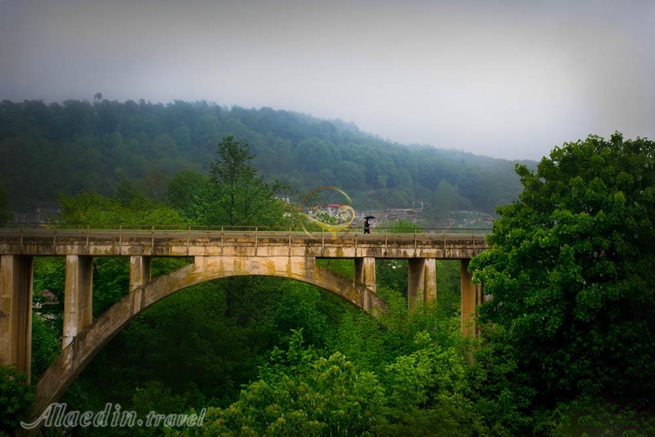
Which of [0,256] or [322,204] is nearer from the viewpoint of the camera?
[0,256]

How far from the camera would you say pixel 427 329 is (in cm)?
2669

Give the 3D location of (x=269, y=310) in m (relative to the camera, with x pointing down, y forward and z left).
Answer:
(5.90, 42.62, 3.70)

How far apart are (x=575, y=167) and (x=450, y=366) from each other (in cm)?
819

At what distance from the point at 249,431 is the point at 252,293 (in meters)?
25.7

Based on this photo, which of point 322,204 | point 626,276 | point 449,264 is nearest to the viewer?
point 626,276

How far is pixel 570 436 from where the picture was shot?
19.9 meters

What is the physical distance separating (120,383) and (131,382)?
60cm

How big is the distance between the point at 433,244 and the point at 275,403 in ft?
44.8

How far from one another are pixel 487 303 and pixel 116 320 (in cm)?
1649

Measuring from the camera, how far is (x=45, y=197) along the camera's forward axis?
69.2m

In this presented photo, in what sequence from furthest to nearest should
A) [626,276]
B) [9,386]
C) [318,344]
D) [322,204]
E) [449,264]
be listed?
[449,264] → [322,204] → [318,344] → [9,386] → [626,276]

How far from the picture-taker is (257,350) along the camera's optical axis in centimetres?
3978

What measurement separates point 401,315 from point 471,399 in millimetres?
6397

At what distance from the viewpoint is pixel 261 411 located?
19656 mm

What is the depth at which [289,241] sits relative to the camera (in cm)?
3042

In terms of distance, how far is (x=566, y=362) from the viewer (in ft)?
70.7

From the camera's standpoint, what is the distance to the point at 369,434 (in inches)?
720

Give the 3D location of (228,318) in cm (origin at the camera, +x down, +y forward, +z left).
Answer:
(621, 4134, 615)

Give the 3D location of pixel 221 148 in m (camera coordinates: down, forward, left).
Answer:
(-5.19, 49.38, 7.88)

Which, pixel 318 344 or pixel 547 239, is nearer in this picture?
pixel 547 239

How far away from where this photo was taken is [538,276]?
73.6 ft

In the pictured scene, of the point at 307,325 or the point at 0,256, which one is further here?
the point at 307,325
